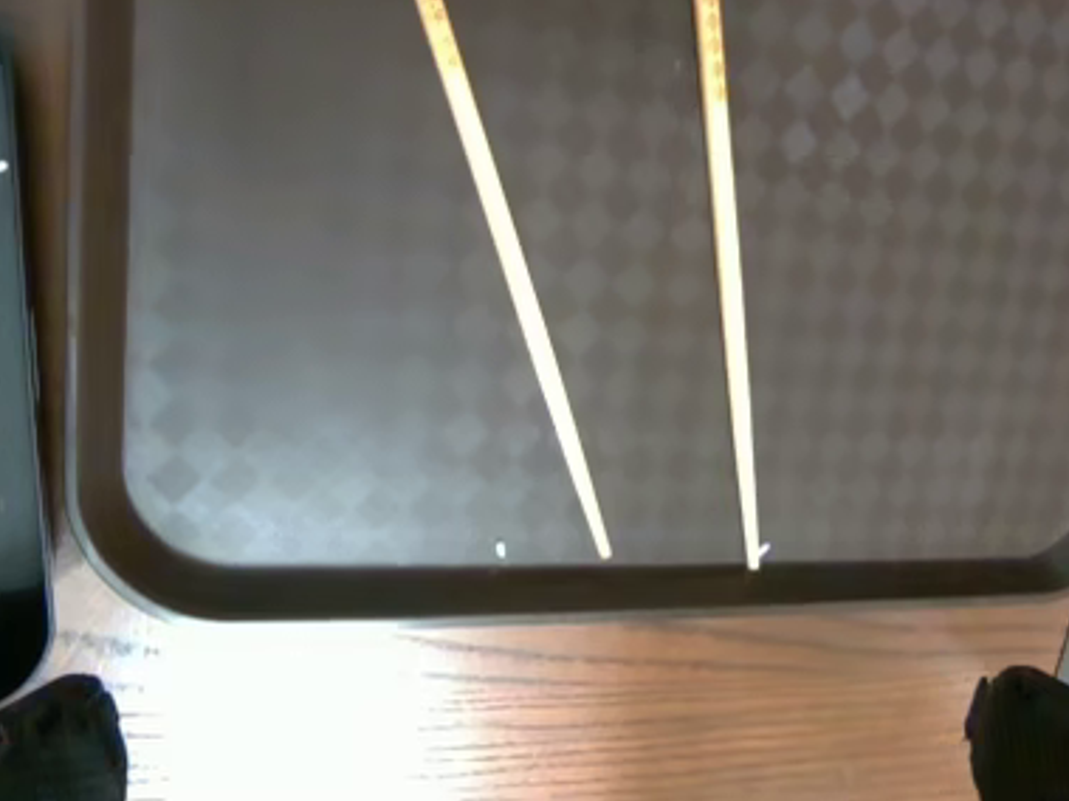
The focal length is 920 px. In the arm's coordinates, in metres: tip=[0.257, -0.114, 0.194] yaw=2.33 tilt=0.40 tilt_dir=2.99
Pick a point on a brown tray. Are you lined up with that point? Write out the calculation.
Brown tray: pixel (994, 40)
Where the gripper would land: (329, 371)
Error right in the image ≈ 0.240 m
Error up in the image ≈ 0.110 m
Image right, in the arm's axes = (cos(yaw), sin(yaw)) = (cos(2.33), sin(2.33)) = (-0.688, 0.725)
Image up, in the arm's axes = (-sin(yaw), cos(yaw)) = (-0.725, -0.688)
Move = error right × image right + error up × image up = 0.240 × (-0.688, 0.725) + 0.110 × (-0.725, -0.688) = (-0.245, 0.098) m
Goal = tip + move = (0.257, -0.114) + (-0.245, 0.098) = (0.012, -0.016) m
Distance to move = √((-0.245)² + 0.098²) = 0.264 m
Lined up (within 0.02 m)? 0.264 ≥ 0.02, so no
